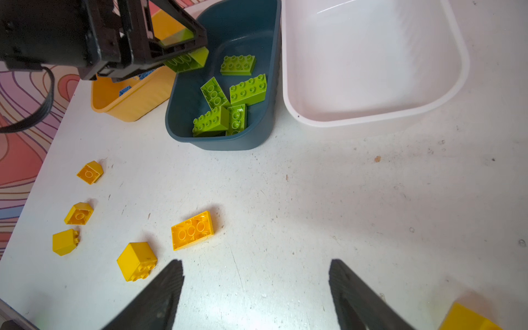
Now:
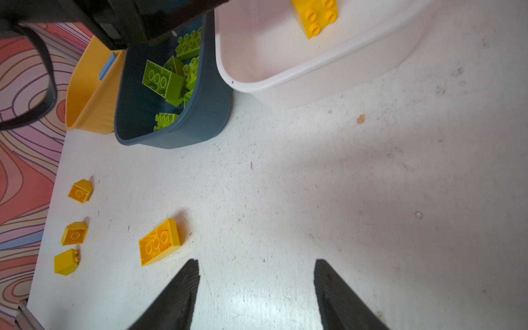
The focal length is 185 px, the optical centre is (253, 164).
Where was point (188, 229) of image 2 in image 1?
[219, 222]
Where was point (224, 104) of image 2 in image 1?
[271, 125]
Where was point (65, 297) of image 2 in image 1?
[54, 279]
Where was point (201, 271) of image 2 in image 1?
[231, 259]
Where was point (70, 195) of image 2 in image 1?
[79, 174]
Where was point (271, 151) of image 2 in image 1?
[305, 169]
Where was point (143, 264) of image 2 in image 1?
[174, 248]
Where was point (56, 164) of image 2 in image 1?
[49, 140]
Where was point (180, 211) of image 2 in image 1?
[212, 206]
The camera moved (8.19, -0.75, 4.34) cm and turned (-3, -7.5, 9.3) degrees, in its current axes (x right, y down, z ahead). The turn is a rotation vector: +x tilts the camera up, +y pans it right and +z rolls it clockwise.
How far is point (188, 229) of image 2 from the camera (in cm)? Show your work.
Match in image 1: (219, 222)
Lens distortion: small
Corrected for the turn = (219, 222) rotated by (3, 7.5, -9.3) degrees = (253, 214)
Parallax in x = 253 - 188 = 65 px
Pixels from centre = 253 - 253 = 0 px
Depth = (focal length · move right - pixels from centre · move ahead) / parallax = (185 · 8.19 - 0 · 4.34) / 65 = (1515.15 - 0) / 65 = 1515.15 / 65 = 23.3 cm
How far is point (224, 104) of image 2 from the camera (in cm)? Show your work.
Match in image 1: (271, 125)
Lens distortion: small
Corrected for the turn = (271, 125) rotated by (3, 7.5, -9.3) degrees = (289, 109)
Parallax in x = 289 - 224 = 65 px
Pixels from centre = 289 - 253 = 36 px
Depth = (focal length · move right - pixels from centre · move ahead) / parallax = (185 · 8.19 - 36 · 4.34) / 65 = (1515.15 - 156.24) / 65 = 1358.91 / 65 = 20.9 cm
